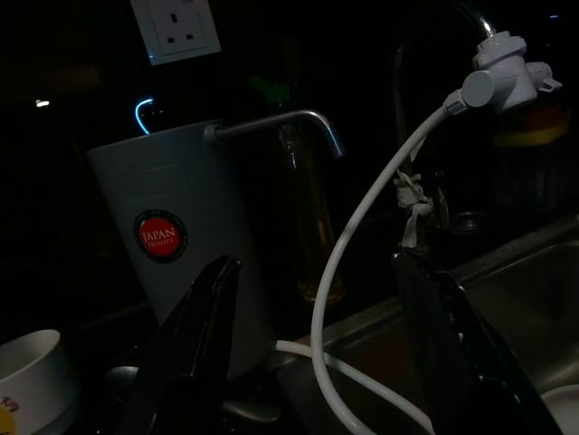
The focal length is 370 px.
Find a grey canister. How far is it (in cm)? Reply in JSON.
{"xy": [167, 183], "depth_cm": 28.9}
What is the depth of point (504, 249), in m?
0.509
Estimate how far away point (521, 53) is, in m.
0.298
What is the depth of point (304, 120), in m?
0.268
